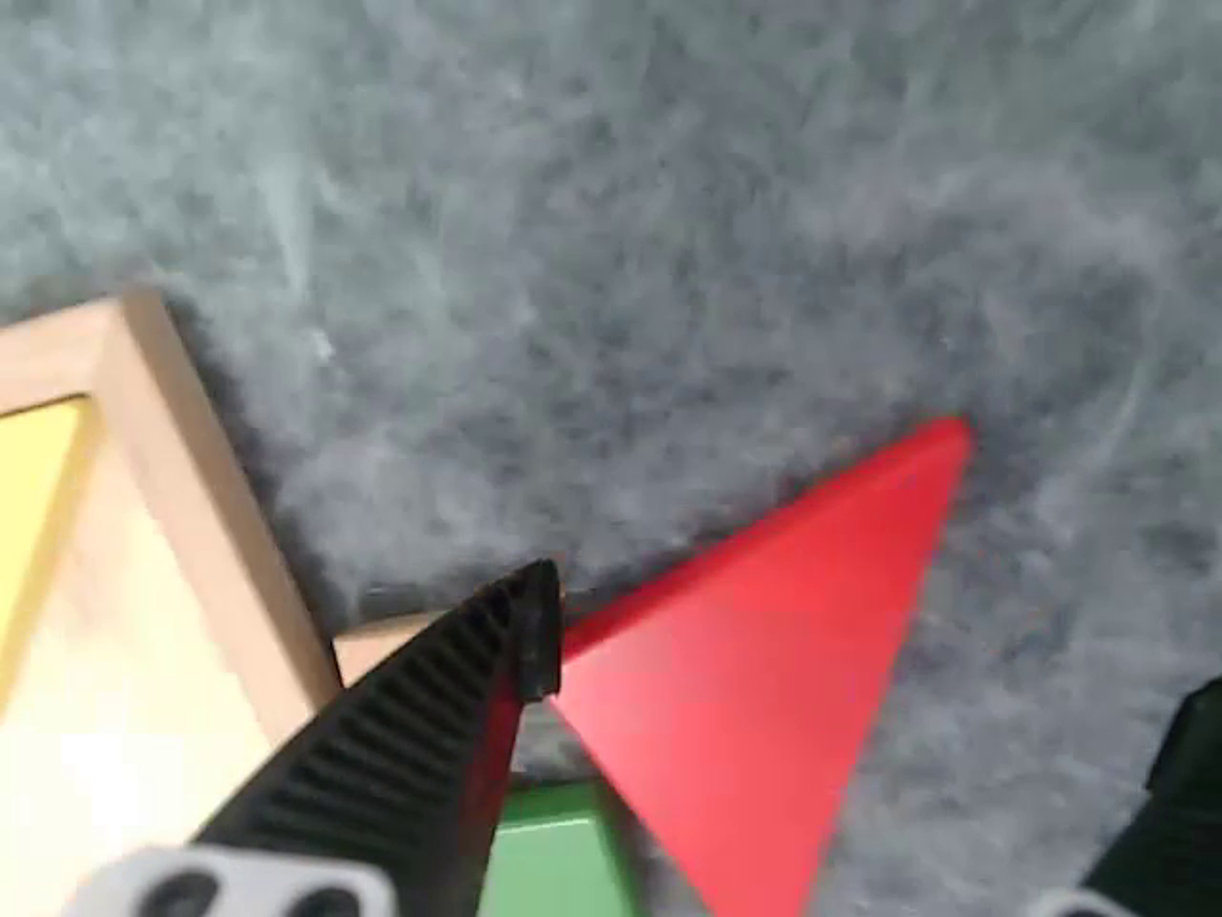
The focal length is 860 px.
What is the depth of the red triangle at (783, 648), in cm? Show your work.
Actual size ≈ 3.9 cm
Endpoints: (632, 593), (886, 686)
Size in pixels = sqrt((886 - 632)^2 + (686 - 593)^2) = 270 px
Depth = focal length * actual size / size in pixels = 860 * 3.9 / 270 = 12.4 cm
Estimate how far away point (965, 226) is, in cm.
10.8
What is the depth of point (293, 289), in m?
0.118
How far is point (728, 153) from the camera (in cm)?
10.8
